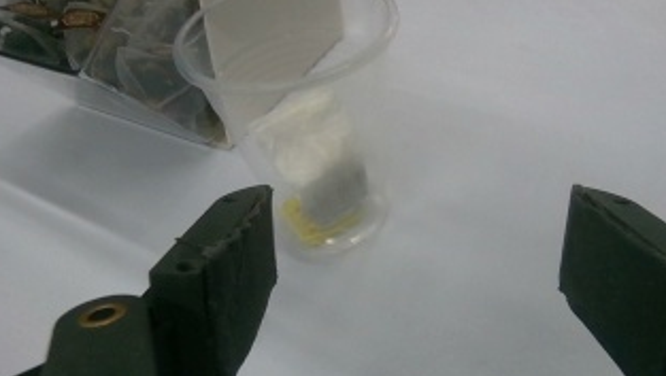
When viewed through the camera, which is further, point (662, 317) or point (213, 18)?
point (213, 18)

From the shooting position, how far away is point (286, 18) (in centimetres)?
17.6

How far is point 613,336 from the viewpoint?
76mm

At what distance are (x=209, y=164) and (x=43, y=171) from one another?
0.313ft

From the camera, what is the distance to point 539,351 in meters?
0.157

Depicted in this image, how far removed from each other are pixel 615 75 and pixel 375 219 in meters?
0.166

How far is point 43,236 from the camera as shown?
233mm

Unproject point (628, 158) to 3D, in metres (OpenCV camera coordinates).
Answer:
(0.140, -0.014, 0.206)

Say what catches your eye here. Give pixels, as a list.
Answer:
- clear plastic cup (296, 109)

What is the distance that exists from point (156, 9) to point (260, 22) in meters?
0.056

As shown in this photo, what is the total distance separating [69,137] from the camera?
11.19 inches

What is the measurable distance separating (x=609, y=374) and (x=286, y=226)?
0.137 metres

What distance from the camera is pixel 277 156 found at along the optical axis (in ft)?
0.533

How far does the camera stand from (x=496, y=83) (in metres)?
0.257

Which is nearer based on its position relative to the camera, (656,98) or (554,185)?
(554,185)

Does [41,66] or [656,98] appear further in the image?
[656,98]

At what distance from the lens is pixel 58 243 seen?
22.8 cm

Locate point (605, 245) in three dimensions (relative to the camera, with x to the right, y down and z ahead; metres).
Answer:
(0.048, 0.010, 0.077)
